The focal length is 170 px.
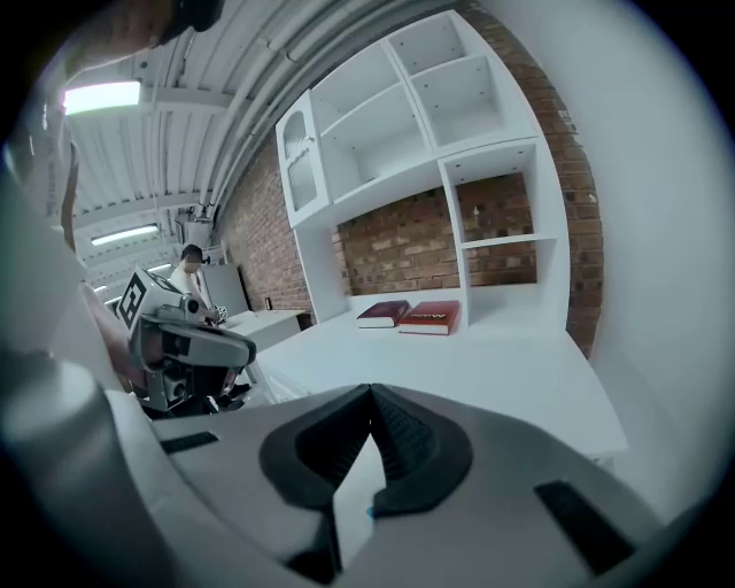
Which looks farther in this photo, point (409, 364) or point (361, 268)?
point (361, 268)

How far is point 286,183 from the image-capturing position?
0.729 meters

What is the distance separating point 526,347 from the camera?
1.053 feet

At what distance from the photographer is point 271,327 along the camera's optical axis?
1.220 metres

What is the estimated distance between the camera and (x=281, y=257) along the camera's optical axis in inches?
59.05

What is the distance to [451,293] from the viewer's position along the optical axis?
2.318 feet

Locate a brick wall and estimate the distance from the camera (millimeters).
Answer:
[402, 247], 848 millimeters

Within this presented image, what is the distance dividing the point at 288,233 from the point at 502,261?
149.1 centimetres

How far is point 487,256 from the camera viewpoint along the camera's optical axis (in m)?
0.639

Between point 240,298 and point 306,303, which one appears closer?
point 306,303

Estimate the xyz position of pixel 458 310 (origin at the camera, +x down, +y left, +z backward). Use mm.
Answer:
(53, -344, -633)

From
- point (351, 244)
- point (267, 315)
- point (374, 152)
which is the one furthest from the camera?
point (267, 315)

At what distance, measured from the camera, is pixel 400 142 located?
0.619 m

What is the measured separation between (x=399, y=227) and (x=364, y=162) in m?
0.381

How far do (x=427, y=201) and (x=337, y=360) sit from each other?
0.751 meters

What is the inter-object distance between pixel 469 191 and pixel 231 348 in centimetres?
86.7

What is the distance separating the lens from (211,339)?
130 mm

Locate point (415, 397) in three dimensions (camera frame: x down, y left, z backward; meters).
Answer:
(0.055, -0.024, -0.085)
